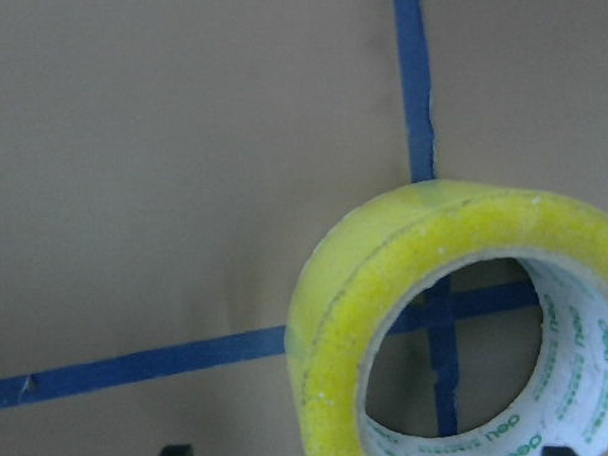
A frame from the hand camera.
The image puts the surface at [253, 292] at a depth of 0.180 m.
The image puts the surface at [405, 292] at a depth of 0.129 m.
The image puts the surface at [590, 264] at a depth of 0.135 m.
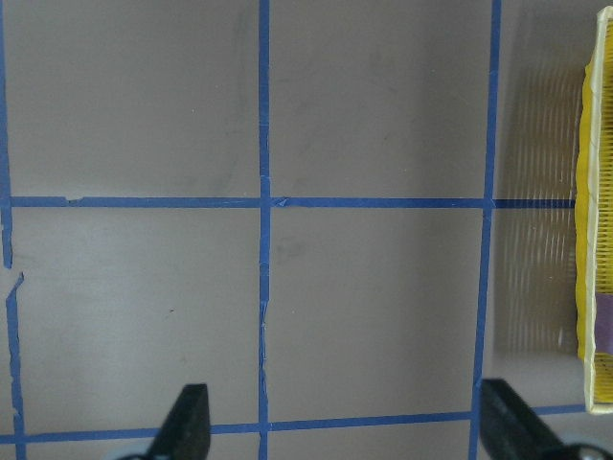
The image puts the surface at [532, 438] at a depth of 0.111 m.
The image puts the surface at [277, 20] at a depth of 0.432 m.
The image puts the surface at [253, 121] at a depth of 0.440 m.
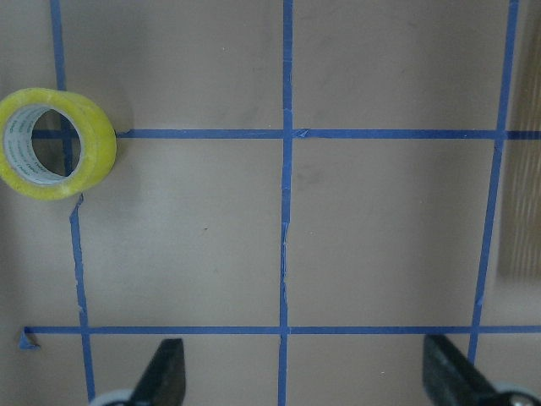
The image puts the surface at [372, 48] at a depth of 0.419 m.
The image puts the surface at [79, 16] at a depth of 0.411 m.
The image puts the surface at [376, 271] at a depth of 0.472 m.
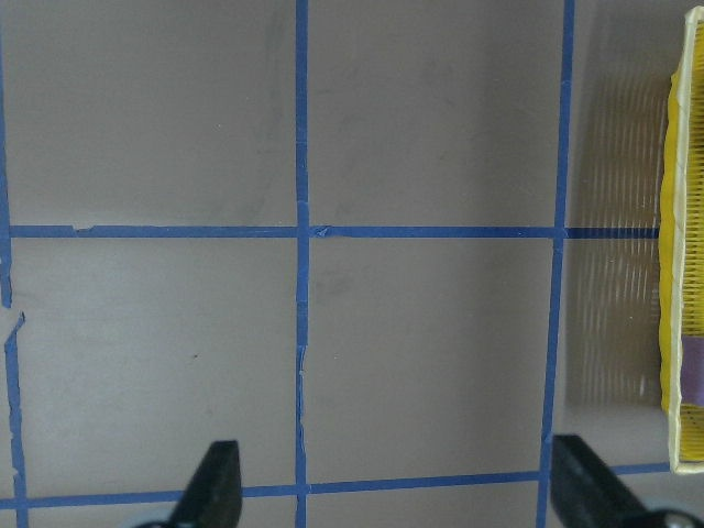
The image puts the surface at [683, 79] at a depth of 0.443 m.
The image puts the surface at [212, 290] at a depth of 0.446 m.
The image puts the surface at [334, 403] at a depth of 0.471 m.
